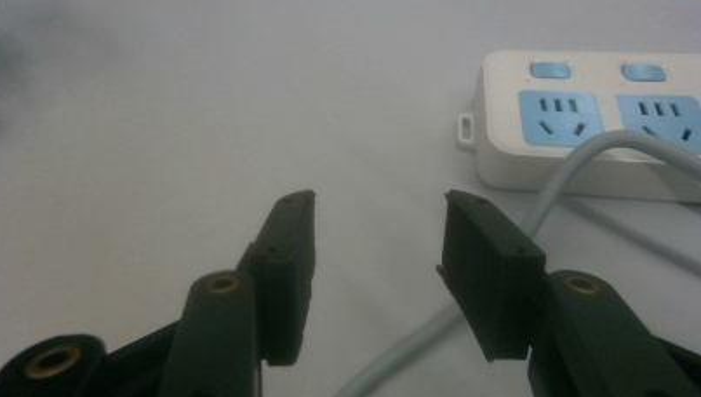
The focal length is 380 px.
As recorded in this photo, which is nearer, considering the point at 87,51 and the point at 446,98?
the point at 446,98

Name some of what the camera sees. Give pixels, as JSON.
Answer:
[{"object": "strip", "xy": [599, 127]}, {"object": "cord", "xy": [538, 215]}]

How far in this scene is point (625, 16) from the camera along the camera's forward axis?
0.249 m

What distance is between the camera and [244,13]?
0.283 metres

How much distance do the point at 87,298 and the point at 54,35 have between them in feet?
0.768

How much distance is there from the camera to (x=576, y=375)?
0.056 metres

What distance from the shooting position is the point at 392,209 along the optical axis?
0.184 meters

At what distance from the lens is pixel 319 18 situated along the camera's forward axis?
271 millimetres

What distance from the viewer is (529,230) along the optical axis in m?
0.164

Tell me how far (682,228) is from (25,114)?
37.3cm

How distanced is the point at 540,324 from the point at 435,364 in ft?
0.285

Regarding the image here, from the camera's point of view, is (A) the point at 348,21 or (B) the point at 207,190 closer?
(B) the point at 207,190

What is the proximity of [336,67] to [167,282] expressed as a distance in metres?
0.160

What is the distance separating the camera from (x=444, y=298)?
160 mm

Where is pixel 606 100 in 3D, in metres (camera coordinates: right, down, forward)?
(0.117, -0.045, 0.173)

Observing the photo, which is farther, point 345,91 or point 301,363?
point 345,91

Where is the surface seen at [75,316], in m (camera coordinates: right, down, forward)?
(-0.123, 0.053, 0.167)

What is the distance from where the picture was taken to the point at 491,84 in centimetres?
18.4
